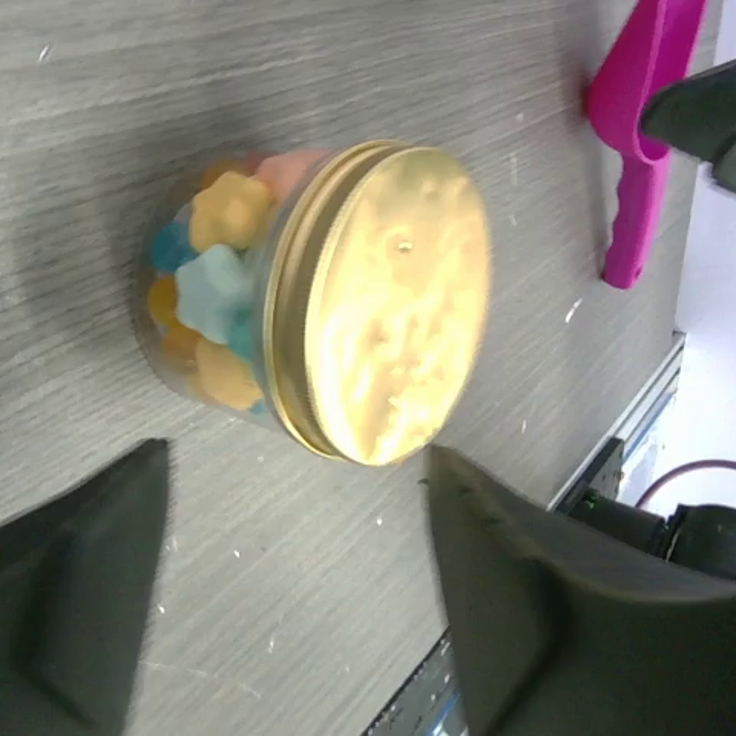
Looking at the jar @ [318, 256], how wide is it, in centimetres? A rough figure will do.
7 cm.
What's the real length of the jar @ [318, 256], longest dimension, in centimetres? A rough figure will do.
10 cm.
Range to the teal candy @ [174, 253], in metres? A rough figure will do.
0.17 m.
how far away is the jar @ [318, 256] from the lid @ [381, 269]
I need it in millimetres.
20 mm.
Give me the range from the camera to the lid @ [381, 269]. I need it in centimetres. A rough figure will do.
15 cm.
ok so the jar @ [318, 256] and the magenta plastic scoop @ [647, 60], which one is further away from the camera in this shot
The magenta plastic scoop.
